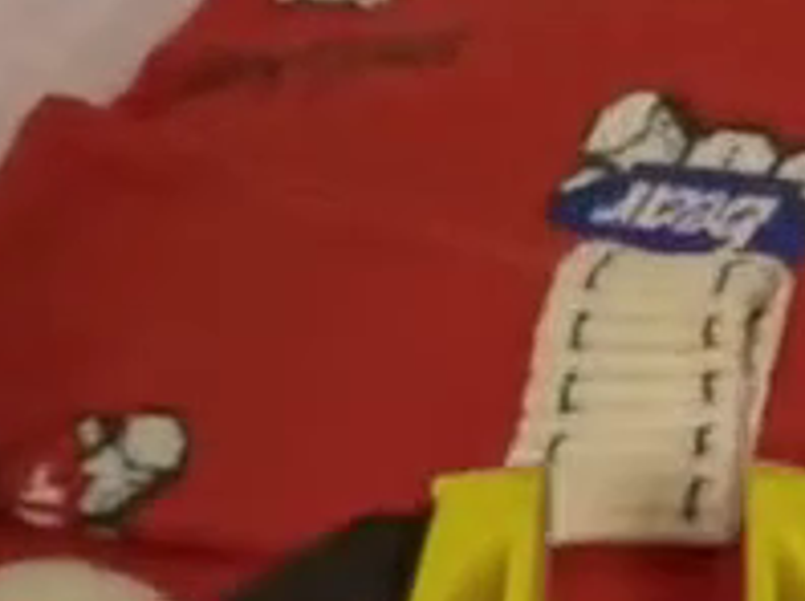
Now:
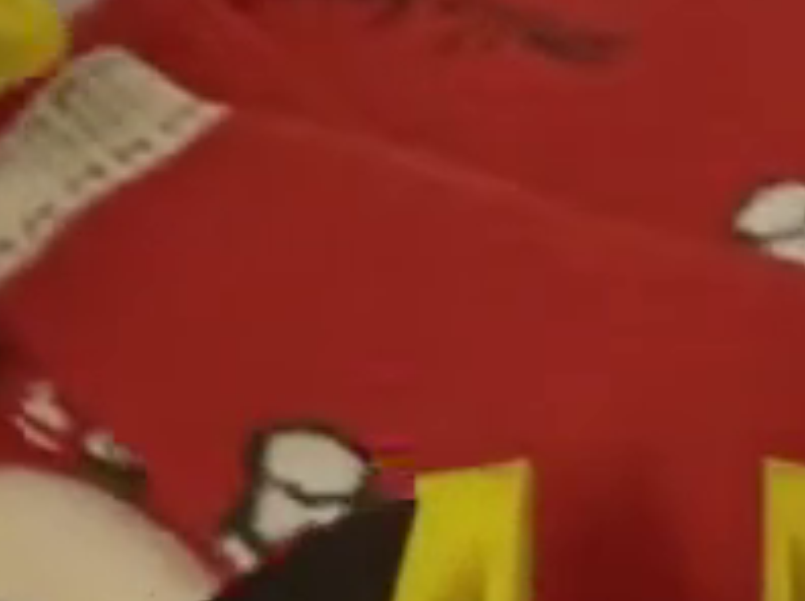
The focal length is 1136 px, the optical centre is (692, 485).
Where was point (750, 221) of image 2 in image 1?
[597, 142]
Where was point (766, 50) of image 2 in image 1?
out of view
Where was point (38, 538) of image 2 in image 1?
out of view
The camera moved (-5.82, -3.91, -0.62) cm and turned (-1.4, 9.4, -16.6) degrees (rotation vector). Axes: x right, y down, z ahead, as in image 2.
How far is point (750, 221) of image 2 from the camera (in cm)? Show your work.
Same point in image 1: (597, 142)
Lens distortion: too large to triangulate
Depth ≈ 28.9 cm
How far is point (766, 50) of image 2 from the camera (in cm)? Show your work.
Same point in image 1: out of view, so can't triangulate
Depth ≈ 32.8 cm
